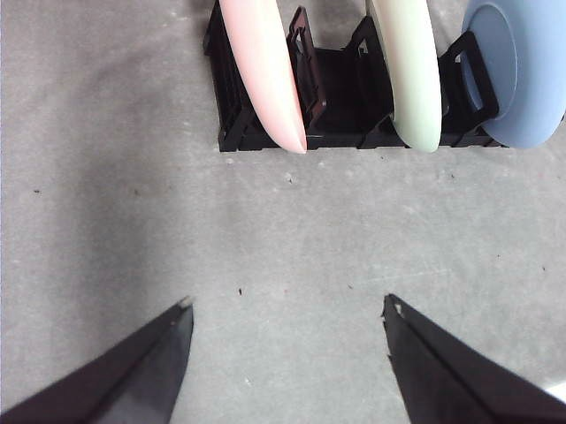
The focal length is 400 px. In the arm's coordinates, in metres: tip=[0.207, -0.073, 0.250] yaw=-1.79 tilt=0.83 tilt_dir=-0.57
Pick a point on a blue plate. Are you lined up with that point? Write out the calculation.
Blue plate: at (519, 33)
Spot straight below the gripper: (191, 358)
Gap right in the picture ≈ 0.245 m
Gap up in the picture ≈ 0.270 m
Picture right, in the arm's axes = (cos(yaw), sin(yaw)) = (cos(-1.79), sin(-1.79)) = (-0.217, -0.976)
Picture up, in the arm's axes = (-sin(yaw), cos(yaw)) = (0.976, -0.217)
Move = gap right × picture right + gap up × picture up = 0.245 × (-0.217, -0.976) + 0.270 × (0.976, -0.217) = (0.210, -0.298) m
Target = tip + move = (0.207, -0.073) + (0.210, -0.298) = (0.417, -0.371) m
Length of the move = √(0.210² + (-0.298)²) = 0.365 m
Lined up (within 0.02 m)? 0.365 ≥ 0.02, so no
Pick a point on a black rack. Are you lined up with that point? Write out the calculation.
Black rack: at (342, 84)
Spot straight below the gripper: (191, 358)
Gap right in the picture ≈ 0.139 m
Gap up in the picture ≈ 0.292 m
Picture right, in the arm's axes = (cos(yaw), sin(yaw)) = (cos(-1.79), sin(-1.79)) = (-0.217, -0.976)
Picture up, in the arm's axes = (-sin(yaw), cos(yaw)) = (0.976, -0.217)
Move = gap right × picture right + gap up × picture up = 0.139 × (-0.217, -0.976) + 0.292 × (0.976, -0.217) = (0.255, -0.199) m
Target = tip + move = (0.207, -0.073) + (0.255, -0.199) = (0.462, -0.272) m
Length of the move = √(0.255² + (-0.199)²) = 0.323 m
Lined up (within 0.02 m)? 0.323 ≥ 0.02, so no
